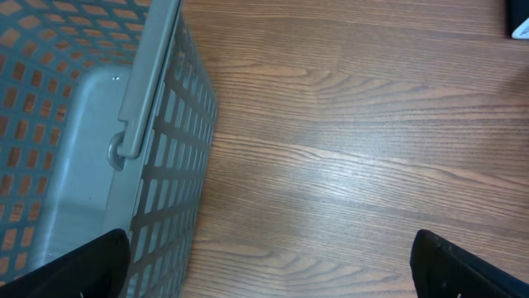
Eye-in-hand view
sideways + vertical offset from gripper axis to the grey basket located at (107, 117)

Left: 262 mm, down: 73 mm.

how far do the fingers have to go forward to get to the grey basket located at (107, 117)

~348 mm.

